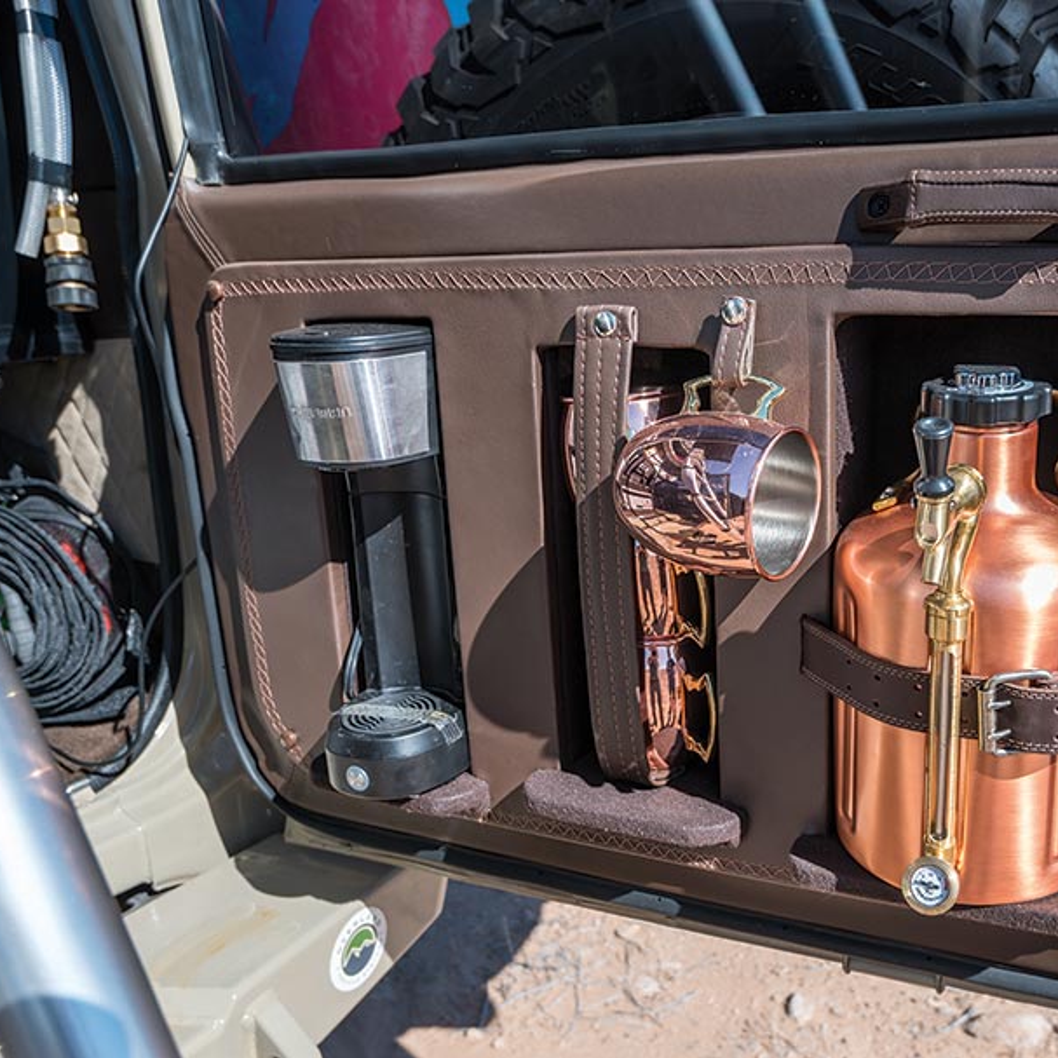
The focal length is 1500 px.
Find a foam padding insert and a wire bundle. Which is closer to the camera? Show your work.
Foam padding insert: at (1030, 917), depth ~ 79.4 cm
Wire bundle: at (54, 596), depth ~ 112.7 cm
Comparison: 79.4 < 112.7
Closer to the camera: foam padding insert
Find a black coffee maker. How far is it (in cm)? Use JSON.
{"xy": [391, 549], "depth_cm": 96.2}
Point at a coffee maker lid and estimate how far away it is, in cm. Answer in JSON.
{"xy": [349, 342], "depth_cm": 84.8}
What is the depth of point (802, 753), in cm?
85.7
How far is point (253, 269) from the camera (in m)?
0.938
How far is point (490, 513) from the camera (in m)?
0.901
